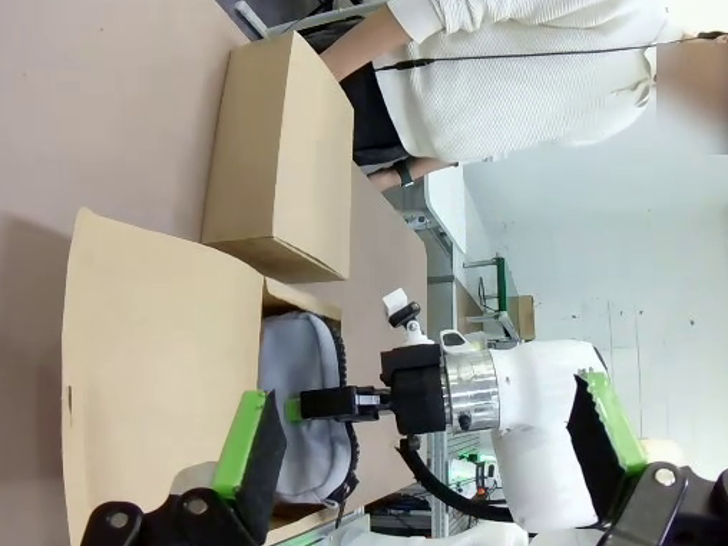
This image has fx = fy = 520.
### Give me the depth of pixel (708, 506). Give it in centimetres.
8.2 cm

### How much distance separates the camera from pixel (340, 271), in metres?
0.601 m

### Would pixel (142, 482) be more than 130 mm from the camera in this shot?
Yes

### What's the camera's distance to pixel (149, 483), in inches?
11.7 in

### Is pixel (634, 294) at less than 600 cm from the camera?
Yes

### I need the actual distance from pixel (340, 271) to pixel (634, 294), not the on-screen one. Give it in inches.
140.9 in

